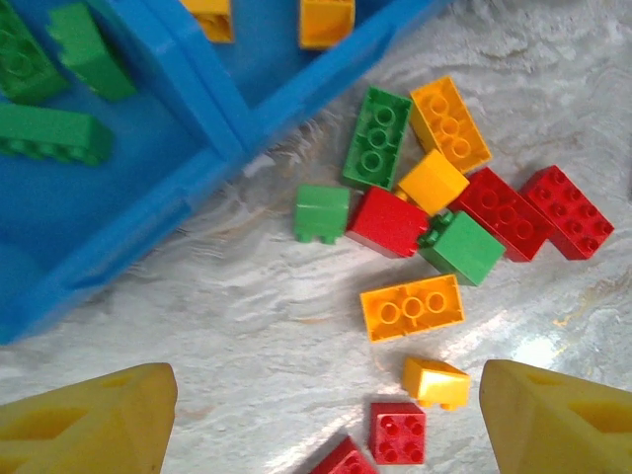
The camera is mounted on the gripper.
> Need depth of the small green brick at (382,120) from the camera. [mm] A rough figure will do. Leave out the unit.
262
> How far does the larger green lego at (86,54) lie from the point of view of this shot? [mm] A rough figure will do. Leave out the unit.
205
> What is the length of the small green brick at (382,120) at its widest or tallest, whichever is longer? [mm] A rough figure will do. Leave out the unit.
66
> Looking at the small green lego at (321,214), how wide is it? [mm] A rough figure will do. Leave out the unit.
31
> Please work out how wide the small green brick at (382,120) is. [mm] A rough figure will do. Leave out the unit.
31
